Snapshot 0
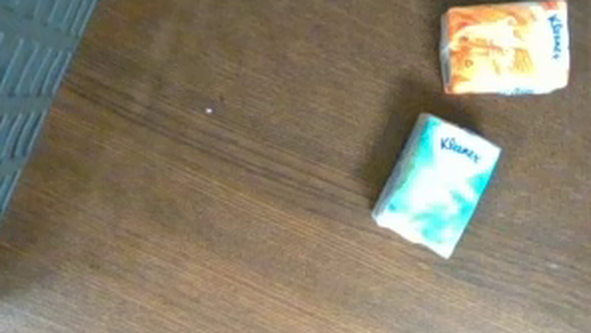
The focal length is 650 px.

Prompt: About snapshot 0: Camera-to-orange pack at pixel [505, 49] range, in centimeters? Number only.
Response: 39.2

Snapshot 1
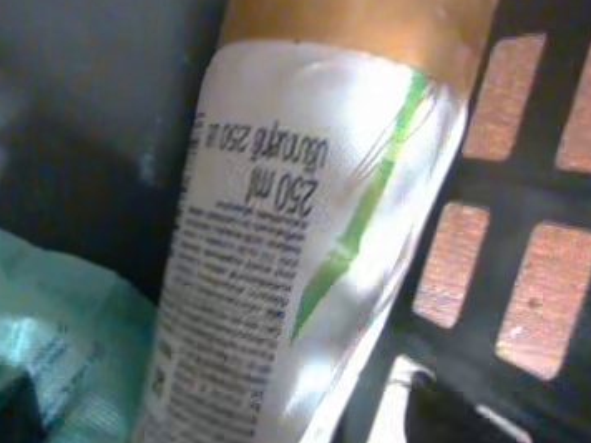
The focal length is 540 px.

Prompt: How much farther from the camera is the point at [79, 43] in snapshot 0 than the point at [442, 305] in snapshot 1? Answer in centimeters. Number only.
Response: 28.9

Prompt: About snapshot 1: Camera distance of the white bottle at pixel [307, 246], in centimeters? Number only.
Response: 8.2

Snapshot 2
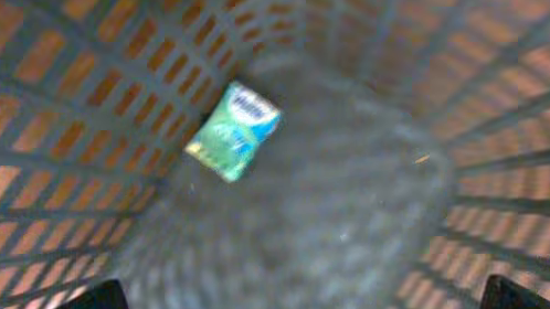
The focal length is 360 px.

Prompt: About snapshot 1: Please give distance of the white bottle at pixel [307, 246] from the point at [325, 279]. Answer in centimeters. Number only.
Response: 0.6

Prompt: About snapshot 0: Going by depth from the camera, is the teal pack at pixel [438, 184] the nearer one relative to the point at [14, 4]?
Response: No.

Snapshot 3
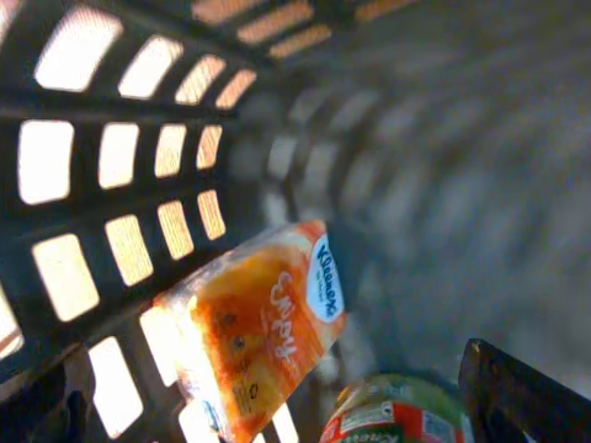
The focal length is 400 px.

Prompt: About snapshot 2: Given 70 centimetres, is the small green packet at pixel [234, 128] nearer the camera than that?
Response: Yes.

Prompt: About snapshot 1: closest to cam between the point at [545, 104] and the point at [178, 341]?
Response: point at [178, 341]

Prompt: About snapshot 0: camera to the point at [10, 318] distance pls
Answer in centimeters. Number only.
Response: 42.4

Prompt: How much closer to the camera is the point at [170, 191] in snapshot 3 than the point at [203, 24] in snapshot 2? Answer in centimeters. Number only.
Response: 11.8

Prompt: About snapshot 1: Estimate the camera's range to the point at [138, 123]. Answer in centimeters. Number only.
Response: 11.2

